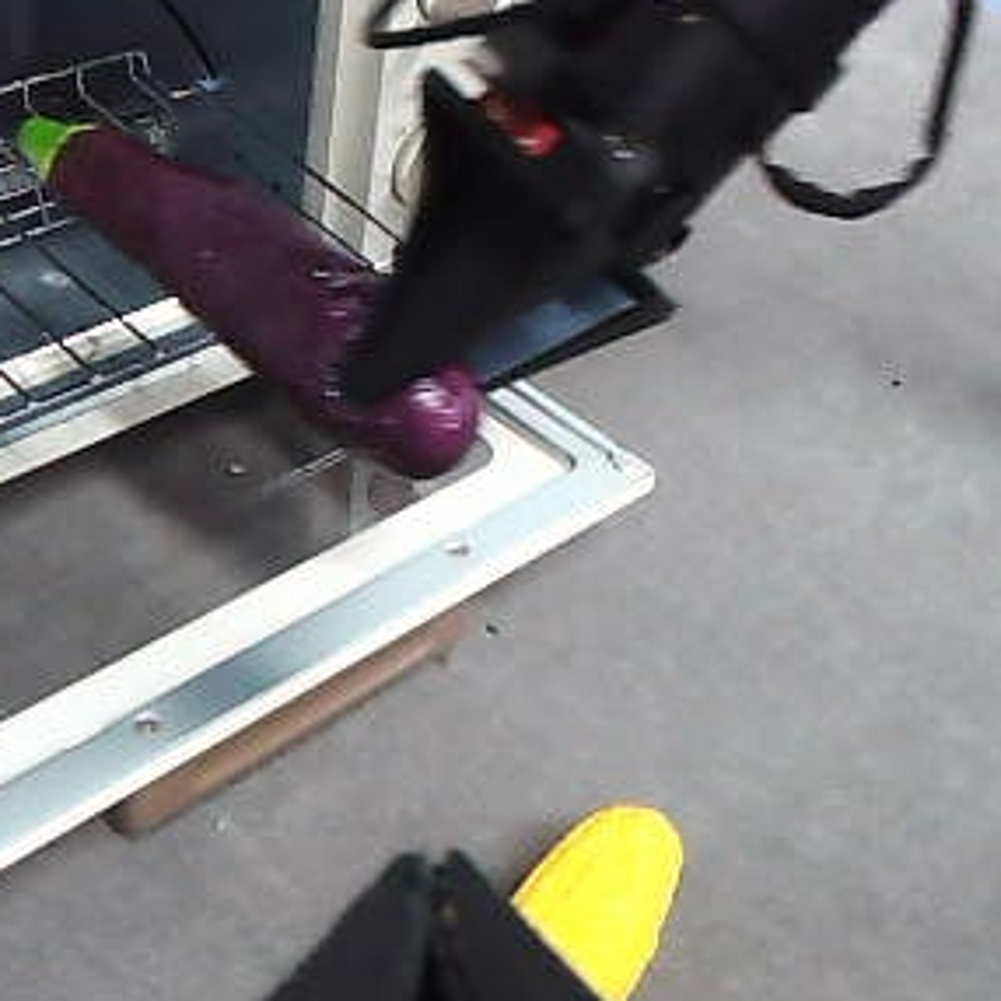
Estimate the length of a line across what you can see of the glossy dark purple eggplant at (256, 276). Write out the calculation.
Physical size ≈ 4.1 cm
Endpoints: (210, 329), (305, 221)
Size in the image = sqrt((305 - 210)^2 + (329 - 221)^2) = 144 px
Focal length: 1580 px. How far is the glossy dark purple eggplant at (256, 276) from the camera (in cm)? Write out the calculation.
Depth = focal length * physical size / size in the image = 1580 * 4.1 / 144 = 45.0 cm
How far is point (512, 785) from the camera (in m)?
0.498
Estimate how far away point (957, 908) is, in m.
0.488
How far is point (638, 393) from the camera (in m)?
0.652
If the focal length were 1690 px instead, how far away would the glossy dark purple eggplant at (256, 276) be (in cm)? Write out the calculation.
Depth = focal length * physical size / size in the image = 1690 * 4.1 / 144 = 48.1 cm
